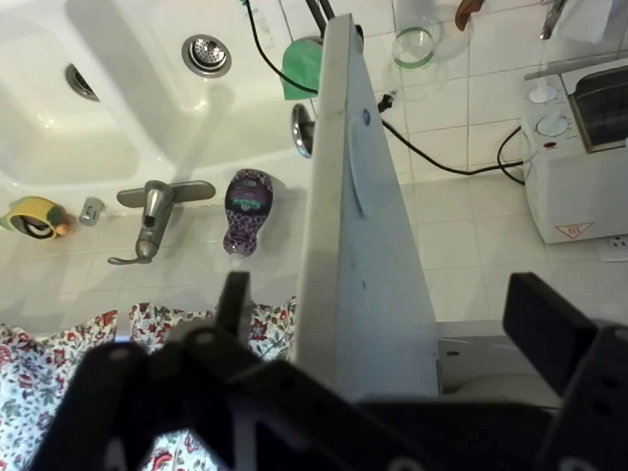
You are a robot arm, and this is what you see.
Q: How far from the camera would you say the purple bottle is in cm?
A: 99.4 centimetres
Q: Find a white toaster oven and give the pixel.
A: (x=610, y=176)
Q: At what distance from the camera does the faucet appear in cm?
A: 90.7 centimetres
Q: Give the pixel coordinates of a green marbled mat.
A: not in view
